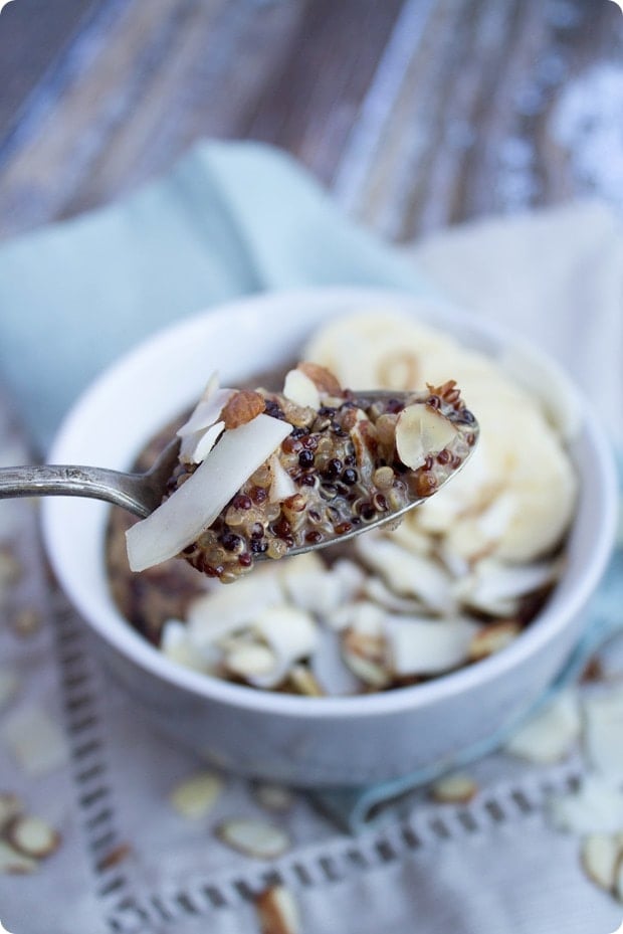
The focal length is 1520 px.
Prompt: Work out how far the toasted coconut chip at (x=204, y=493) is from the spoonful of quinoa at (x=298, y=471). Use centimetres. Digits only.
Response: 1.5

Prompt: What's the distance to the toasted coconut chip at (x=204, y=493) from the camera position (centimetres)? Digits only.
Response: 21.1

